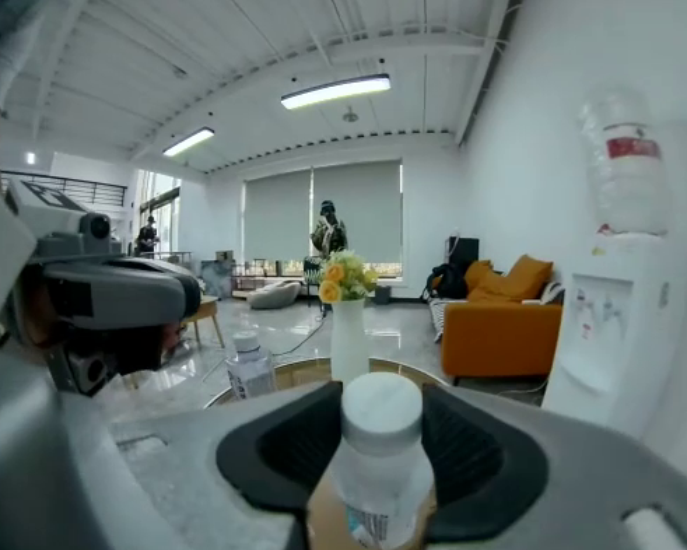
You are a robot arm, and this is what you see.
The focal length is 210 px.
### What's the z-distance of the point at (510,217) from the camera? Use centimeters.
It's roughly 146.6 centimeters from the lens.

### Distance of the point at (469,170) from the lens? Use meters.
Close to 2.743 meters.

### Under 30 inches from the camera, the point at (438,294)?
No.

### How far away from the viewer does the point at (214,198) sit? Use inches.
Approximately 181.0 inches.

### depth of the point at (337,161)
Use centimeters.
The camera is 376.8 centimeters from the point at (337,161).

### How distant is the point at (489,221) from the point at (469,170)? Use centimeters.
I'd say 131.4 centimeters.

